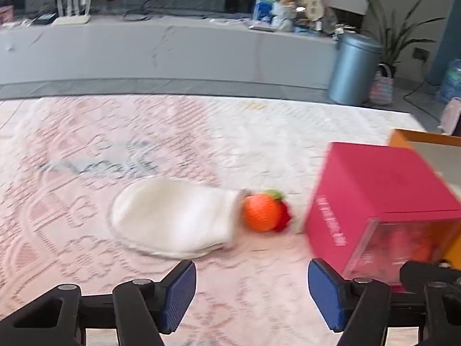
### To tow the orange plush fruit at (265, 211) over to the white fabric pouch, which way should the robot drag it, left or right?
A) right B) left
B

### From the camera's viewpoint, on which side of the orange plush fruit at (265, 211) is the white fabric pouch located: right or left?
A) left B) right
A

